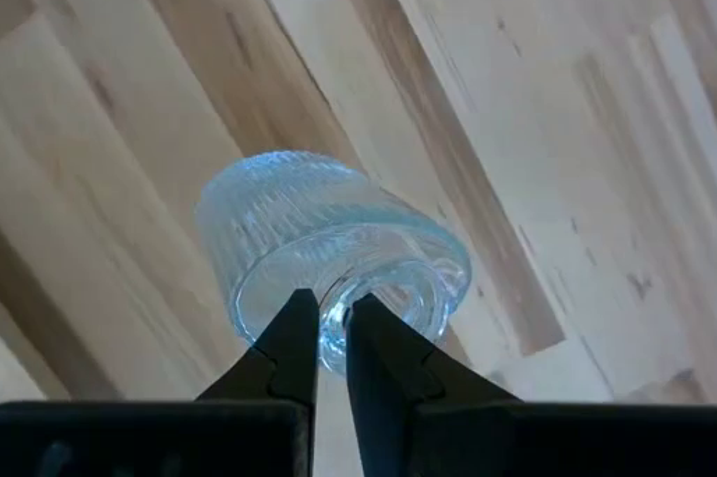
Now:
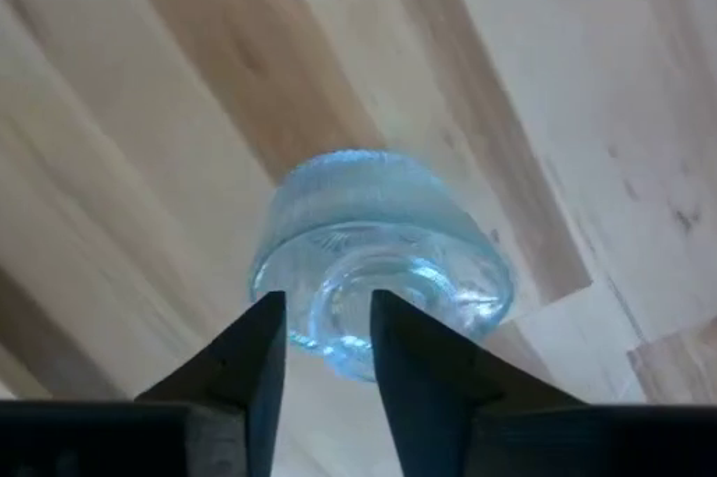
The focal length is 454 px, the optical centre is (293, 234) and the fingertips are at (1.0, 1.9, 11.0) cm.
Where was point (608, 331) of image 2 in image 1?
[581, 383]
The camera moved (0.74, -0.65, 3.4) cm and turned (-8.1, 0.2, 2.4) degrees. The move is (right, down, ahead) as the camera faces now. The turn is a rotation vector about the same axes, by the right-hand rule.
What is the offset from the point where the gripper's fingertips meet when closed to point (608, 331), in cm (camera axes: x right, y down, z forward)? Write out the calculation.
Match in image 1: (581, 383)
Lens distortion: small
Without the rotation = (581, 383) rotated by (8.1, -0.2, -2.4) degrees = (574, 303)
Parallax in x = 574 - 608 = -34 px
Pixels from centre = 574 - 293 = 281 px
Depth = (focal length * move right - pixels from centre * move ahead) / parallax = (454 * 0.74 - 281 * 3.4) / (-34) = (335.96 - 955.4) / (-34) = -619.44 / (-34) = 18.2 cm
Right of the camera ~ 12.8 cm
Down from the camera ~ 4.0 cm
Offset = (right, down, depth) - fingertips = (12.8, 4.0, 18.2) - (1.0, 1.9, 11.0) = (11.8, 2.1, 7.2) cm
Would the fingertips close on that exact spot? no
